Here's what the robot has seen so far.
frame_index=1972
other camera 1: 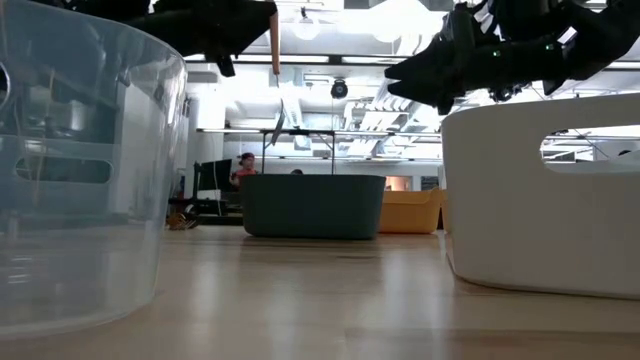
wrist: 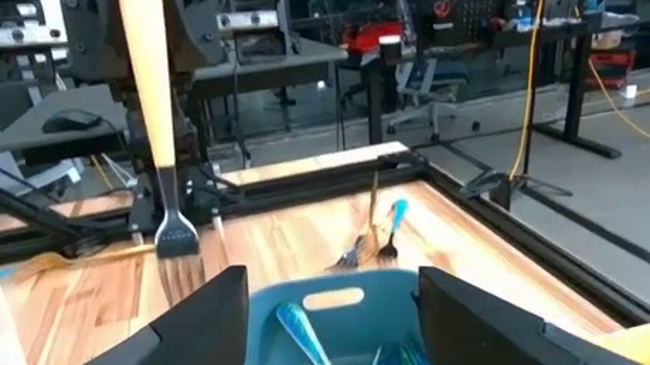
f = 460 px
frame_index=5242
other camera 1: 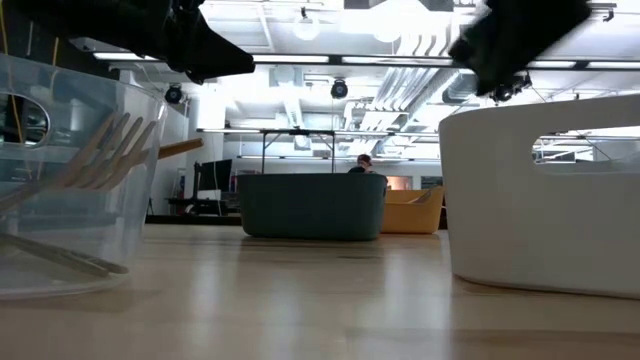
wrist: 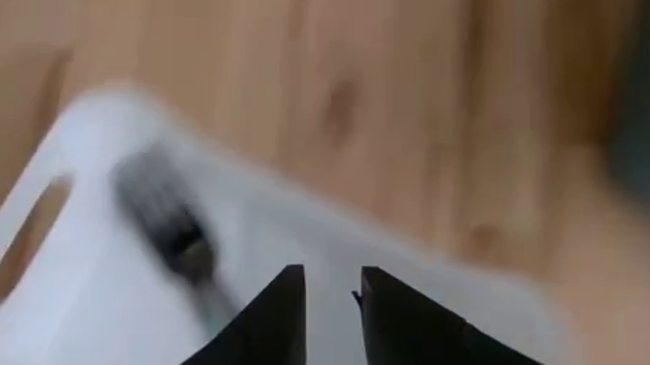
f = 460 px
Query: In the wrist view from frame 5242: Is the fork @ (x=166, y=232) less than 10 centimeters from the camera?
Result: Nope
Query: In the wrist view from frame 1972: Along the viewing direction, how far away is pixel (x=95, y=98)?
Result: 115.3 centimeters
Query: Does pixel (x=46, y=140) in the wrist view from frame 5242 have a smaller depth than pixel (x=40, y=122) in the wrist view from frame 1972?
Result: Yep
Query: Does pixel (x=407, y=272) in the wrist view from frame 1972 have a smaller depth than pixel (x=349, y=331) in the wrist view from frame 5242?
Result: Nope
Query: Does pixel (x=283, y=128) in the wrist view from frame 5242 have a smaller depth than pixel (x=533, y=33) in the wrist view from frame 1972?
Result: Yep
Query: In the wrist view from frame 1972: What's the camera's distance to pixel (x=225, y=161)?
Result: 317.8 centimeters
